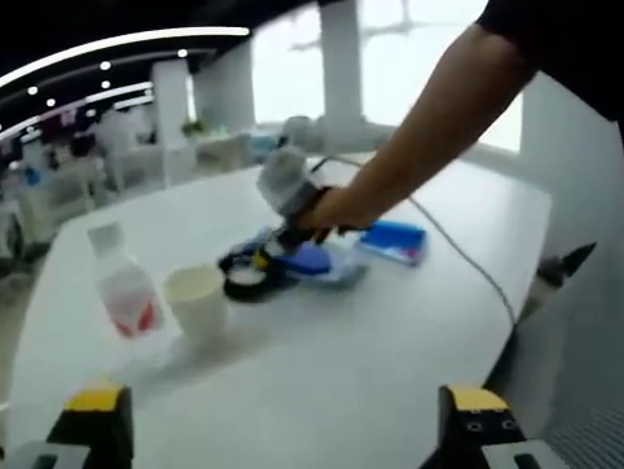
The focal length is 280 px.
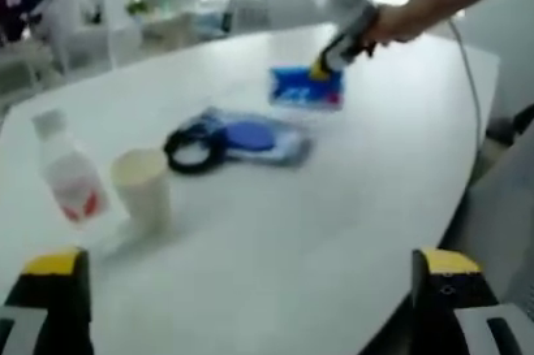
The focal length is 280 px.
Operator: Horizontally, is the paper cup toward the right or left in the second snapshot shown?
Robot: Left
